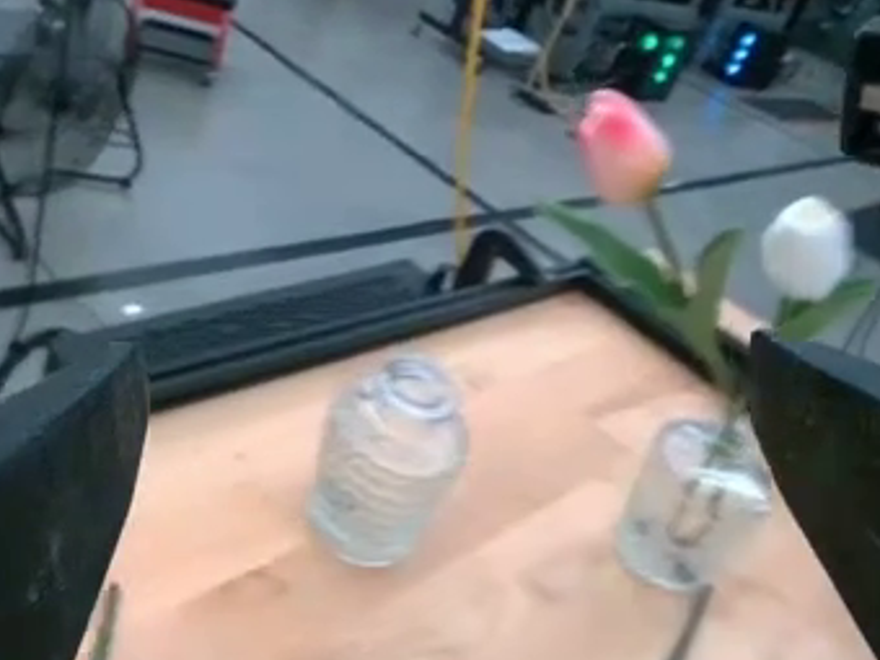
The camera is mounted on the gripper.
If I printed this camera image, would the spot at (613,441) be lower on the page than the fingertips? yes
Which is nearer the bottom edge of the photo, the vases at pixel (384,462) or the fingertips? the vases at pixel (384,462)
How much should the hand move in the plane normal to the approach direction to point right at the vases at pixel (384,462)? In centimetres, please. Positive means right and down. (-0.1, 19.3)
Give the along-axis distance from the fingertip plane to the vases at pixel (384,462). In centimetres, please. 24.1
